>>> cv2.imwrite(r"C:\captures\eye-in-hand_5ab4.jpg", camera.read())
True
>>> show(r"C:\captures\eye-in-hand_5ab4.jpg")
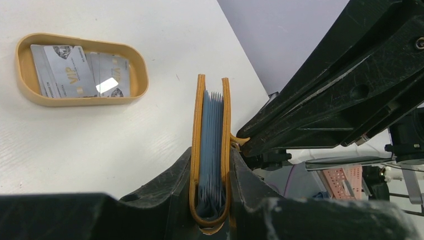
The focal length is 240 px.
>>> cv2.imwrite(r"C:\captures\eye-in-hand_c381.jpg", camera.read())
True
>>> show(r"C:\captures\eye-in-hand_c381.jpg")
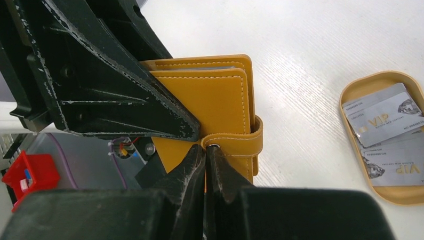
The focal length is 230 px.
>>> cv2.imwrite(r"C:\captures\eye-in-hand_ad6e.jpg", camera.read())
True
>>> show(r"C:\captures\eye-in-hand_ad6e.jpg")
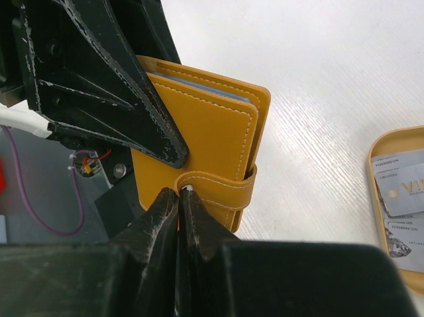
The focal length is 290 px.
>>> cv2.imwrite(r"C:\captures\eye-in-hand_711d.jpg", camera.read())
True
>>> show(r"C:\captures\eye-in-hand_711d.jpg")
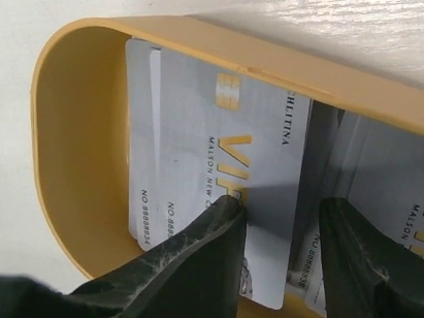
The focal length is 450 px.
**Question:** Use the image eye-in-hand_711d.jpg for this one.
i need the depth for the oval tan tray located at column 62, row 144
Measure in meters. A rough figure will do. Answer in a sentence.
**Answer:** The camera is 0.18 meters from the oval tan tray located at column 62, row 144.

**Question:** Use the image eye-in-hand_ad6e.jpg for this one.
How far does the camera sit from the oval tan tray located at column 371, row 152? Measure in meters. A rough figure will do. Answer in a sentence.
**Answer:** The depth is 0.37 meters.

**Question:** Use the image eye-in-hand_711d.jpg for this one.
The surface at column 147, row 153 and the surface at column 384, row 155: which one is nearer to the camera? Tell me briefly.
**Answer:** The surface at column 384, row 155, it seems.

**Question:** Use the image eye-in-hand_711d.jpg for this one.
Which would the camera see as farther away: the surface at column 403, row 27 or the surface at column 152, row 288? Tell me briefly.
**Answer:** Probably the surface at column 403, row 27.

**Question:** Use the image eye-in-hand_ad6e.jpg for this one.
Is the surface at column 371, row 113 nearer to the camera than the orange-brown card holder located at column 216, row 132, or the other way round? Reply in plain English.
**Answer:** Going with the orange-brown card holder located at column 216, row 132.

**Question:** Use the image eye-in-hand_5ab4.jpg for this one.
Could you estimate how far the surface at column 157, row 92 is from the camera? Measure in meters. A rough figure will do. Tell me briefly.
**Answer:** Maybe 0.52 meters.

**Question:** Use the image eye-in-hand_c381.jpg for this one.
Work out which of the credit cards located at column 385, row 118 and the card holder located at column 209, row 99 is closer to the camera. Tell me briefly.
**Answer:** The card holder, by the look of it.

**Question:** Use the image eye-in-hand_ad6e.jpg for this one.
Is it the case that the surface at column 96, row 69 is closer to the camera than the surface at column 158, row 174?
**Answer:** Yes

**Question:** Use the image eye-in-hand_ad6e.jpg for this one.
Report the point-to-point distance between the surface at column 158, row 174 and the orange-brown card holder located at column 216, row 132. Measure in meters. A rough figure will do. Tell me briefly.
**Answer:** Close to 0.05 meters.

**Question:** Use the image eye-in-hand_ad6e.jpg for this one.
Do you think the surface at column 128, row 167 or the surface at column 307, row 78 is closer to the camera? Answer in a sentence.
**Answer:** The closer one is the surface at column 307, row 78.

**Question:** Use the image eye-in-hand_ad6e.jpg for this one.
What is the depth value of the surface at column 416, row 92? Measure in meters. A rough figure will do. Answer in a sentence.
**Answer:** It's about 0.40 meters away.

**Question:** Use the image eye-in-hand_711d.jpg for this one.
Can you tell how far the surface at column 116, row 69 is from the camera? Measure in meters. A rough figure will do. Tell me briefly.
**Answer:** Close to 0.18 meters.

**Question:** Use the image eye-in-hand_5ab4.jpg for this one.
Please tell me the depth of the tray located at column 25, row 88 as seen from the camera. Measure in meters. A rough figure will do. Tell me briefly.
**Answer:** Around 0.33 meters.

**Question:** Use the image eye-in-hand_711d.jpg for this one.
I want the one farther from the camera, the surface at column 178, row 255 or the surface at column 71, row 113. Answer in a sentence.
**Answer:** The surface at column 71, row 113 is the more distant one.

